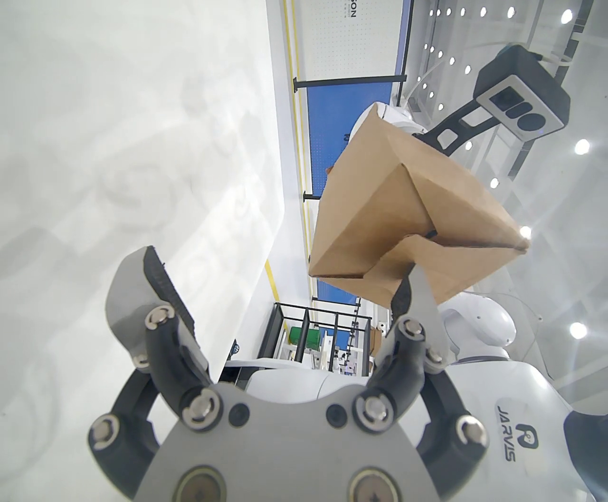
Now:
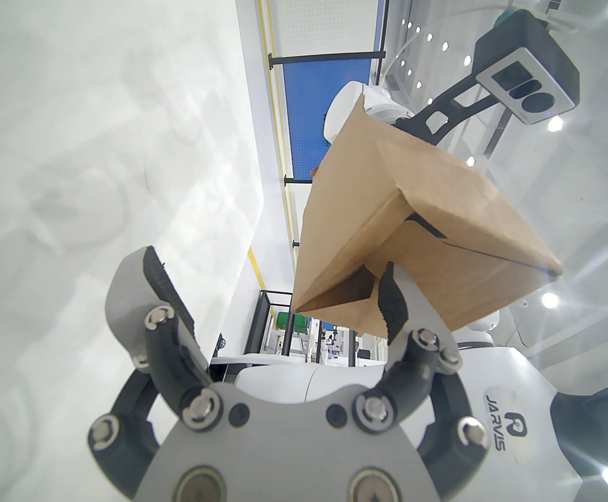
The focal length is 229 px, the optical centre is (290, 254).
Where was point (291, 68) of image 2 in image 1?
[315, 91]
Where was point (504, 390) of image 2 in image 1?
[516, 402]
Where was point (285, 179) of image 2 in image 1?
[304, 195]
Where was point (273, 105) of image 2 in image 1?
[296, 125]
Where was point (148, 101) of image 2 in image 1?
[197, 117]
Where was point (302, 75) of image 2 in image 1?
[325, 98]
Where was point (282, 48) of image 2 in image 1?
[307, 72]
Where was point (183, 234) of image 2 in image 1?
[214, 232]
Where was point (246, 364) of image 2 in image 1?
[258, 367]
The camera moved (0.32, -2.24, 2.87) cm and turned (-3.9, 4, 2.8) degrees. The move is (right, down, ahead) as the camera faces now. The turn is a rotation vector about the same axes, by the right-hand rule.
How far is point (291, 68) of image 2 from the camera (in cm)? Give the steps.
Same point in image 1: (315, 91)
Lens distortion: too large to triangulate
Estimated depth ≈ 233.2 cm
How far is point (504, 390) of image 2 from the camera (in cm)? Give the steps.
Same point in image 1: (516, 402)
Lens distortion: too large to triangulate
Estimated depth ≈ 31.9 cm
